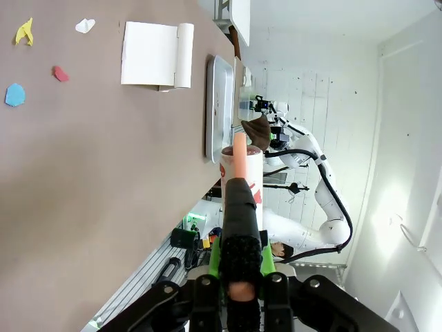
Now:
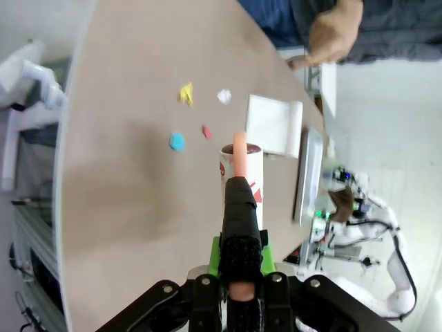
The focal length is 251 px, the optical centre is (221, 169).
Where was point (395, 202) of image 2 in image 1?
[318, 129]
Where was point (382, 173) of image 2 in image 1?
[303, 100]
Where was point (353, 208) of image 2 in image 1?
[271, 138]
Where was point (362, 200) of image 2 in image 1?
[281, 128]
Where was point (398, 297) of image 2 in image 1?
[331, 227]
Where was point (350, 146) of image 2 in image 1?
[268, 75]
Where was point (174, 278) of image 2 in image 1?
[56, 262]
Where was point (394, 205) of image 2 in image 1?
[317, 133]
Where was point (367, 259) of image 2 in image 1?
[294, 184]
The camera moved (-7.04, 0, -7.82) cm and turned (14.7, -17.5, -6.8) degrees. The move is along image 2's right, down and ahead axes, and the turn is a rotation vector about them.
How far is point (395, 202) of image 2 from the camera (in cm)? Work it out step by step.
In image 1: (318, 129)
Lens distortion: too large to triangulate
Estimated depth ≈ 315.6 cm
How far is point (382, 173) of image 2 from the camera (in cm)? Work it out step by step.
In image 1: (303, 100)
Lens distortion: too large to triangulate
Estimated depth ≈ 328.7 cm
